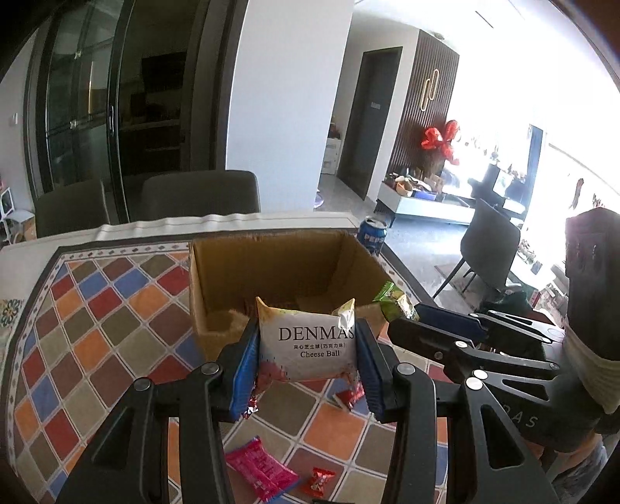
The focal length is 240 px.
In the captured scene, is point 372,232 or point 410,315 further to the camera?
point 372,232

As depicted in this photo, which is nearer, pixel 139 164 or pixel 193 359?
pixel 193 359

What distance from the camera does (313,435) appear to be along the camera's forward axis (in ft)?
0.824

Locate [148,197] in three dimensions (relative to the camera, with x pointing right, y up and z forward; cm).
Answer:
(-46.3, 19.5, 56.7)

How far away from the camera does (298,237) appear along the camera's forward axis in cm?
33.6

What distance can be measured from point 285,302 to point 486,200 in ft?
12.349

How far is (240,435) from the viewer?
0.236 metres

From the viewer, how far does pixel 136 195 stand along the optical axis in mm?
2137

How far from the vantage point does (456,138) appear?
7.215ft

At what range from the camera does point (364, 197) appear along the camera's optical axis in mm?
2950

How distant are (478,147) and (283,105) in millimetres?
2897

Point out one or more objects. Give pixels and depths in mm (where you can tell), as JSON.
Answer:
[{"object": "colourful checkered mat", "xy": [97, 330]}, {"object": "open cardboard box", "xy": [279, 267], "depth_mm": 358}, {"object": "pink packet", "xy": [259, 470]}, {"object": "small red candy", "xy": [318, 481]}]

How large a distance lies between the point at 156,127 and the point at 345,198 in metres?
2.687

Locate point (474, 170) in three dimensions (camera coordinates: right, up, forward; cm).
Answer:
(241.6, 134.5, 261.3)

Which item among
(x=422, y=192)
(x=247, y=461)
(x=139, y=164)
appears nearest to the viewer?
(x=247, y=461)

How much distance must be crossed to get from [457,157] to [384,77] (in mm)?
1357

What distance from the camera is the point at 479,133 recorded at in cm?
223.7

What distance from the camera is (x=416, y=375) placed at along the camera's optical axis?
0.228 ft
